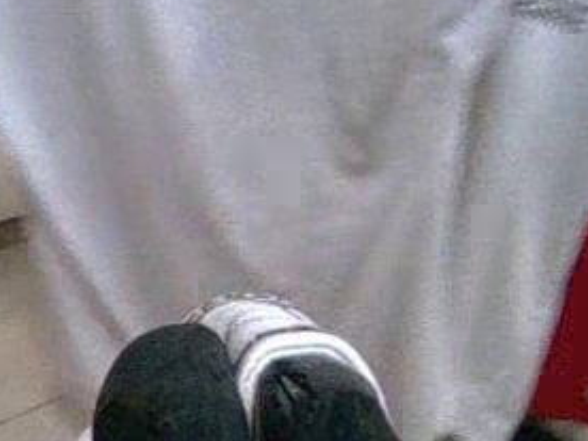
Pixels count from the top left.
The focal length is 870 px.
Query: Estimate the real-world distance between the surface at (344, 96) and the surface at (143, 79). A rough figure will do.
Result: 0.12 metres
Query: Estimate the real-world distance between the surface at (427, 182) and the surface at (499, 58). A rough figure will do.
Result: 0.08 metres
Query: Estimate the real-world distance between the surface at (361, 141) and the surface at (505, 301). A rough figure will do.
Result: 0.19 metres
Query: Where along the depth axis is the surface at (427, 182), counting from the camera? A rough figure will do.
Result: 0.54 metres
Query: Can you tell how far the surface at (505, 301) is from the camera? A rough figure will do.
Result: 0.65 metres
